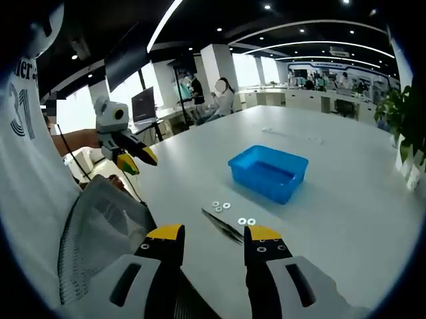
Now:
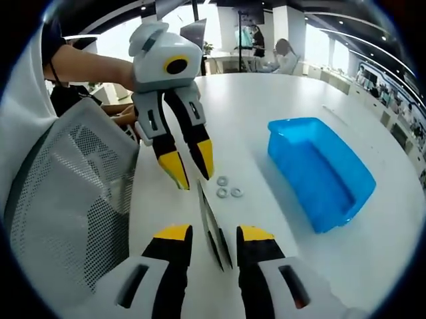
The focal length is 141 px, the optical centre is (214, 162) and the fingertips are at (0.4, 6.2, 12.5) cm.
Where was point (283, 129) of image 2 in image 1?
[239, 162]
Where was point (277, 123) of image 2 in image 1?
[234, 160]
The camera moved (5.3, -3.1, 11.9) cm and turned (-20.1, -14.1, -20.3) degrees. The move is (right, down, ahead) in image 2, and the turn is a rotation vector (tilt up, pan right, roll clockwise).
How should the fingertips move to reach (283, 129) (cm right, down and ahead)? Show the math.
Same point in image 1: (239, 162)
Lens distortion: small
With the camera's turn undone = (239, 162) rotated by (20.1, 14.1, 20.3) degrees = (287, 126)
Shift in x = 287 - 283 = 4 px, too small to triangulate
Depth: about 19.7 cm
Right of the camera: about 10.8 cm
Down from the camera: about -5.1 cm
From the fingertips = (right, down, depth) - fingertips = (10.8, -5.1, 19.7) - (0.4, 6.2, 12.5) = (10.4, -11.3, 7.2) cm
Between the fingers? no
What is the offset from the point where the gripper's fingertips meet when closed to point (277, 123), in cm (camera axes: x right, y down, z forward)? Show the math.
Same point in image 1: (234, 160)
Lens distortion: small
With the camera's turn undone = (234, 160) rotated by (20.1, 14.1, 20.3) degrees = (282, 122)
Shift in x = 282 - 277 = 5 px, too small to triangulate
Depth: about 18.8 cm
Right of the camera: about 9.4 cm
Down from the camera: about -5.7 cm
From the fingertips = (right, down, depth) - fingertips = (9.4, -5.7, 18.8) - (0.4, 6.2, 12.5) = (9.0, -11.9, 6.3) cm
Between the fingers? no
